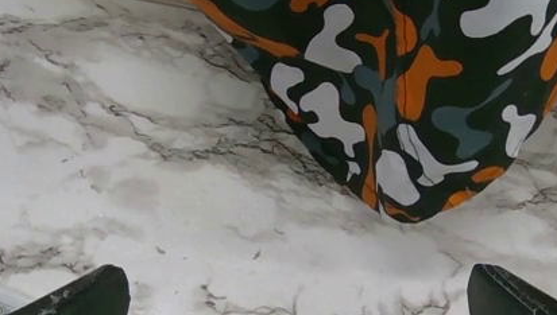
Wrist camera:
Input: What's the 3D distance the surface at 258,168 to the surface at 103,202 (m)?
Output: As the crow flies, the surface at 258,168 to the surface at 103,202 is 0.09 m.
Input: What's the depth of the surface at 103,202 in this frame (m)?
Output: The surface at 103,202 sits 0.35 m from the camera.
Input: depth of the surface at 171,284
[m]
Output: In camera coordinates, the surface at 171,284 has a depth of 0.33 m.
Input: If I'm looking through this camera, how far away is the surface at 548,187 (m)?
Output: The distance from the camera to the surface at 548,187 is 0.39 m.
Input: Camera-to-surface at 258,168 range (m)?
Output: The camera depth at the surface at 258,168 is 0.37 m.
Input: 0.5 m: is the surface at 513,96 farther than that from the camera?
Output: No.
Input: Find the distance between the surface at 548,187 and the surface at 513,96. [m]
Output: The segment joining the surface at 548,187 and the surface at 513,96 has a length of 0.20 m.
Input: Measure the surface at 81,66 to the surface at 328,66, straight line. [m]
Output: The segment joining the surface at 81,66 and the surface at 328,66 has a length of 0.17 m.
